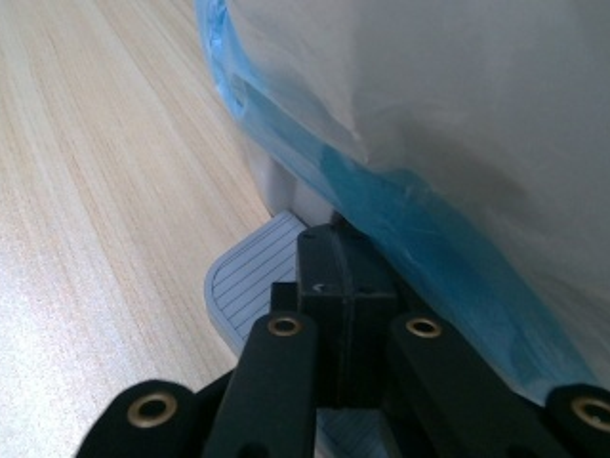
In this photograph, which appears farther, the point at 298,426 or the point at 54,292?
the point at 54,292

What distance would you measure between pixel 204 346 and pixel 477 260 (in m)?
0.08

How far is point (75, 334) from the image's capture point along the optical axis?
0.11 metres

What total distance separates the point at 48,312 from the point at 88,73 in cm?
9.8

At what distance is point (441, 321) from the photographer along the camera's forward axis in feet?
0.23

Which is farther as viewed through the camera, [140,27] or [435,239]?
[140,27]

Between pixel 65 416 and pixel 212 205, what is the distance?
0.07 m

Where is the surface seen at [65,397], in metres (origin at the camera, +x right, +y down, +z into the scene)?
(-0.059, 0.042, 0.099)

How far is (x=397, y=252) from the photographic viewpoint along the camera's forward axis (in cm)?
8.0

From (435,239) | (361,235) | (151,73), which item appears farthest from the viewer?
(151,73)

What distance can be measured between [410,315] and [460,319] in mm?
10

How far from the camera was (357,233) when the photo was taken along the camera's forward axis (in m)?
0.09

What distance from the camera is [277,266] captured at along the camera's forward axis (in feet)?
0.32

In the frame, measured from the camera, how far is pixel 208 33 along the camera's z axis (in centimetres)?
9.9

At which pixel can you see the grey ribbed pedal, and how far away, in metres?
[252,277], 0.096 metres

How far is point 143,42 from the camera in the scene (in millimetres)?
171

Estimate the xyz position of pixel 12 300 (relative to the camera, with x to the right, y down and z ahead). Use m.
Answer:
(-0.080, 0.020, 0.109)

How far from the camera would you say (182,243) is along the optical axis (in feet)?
0.41
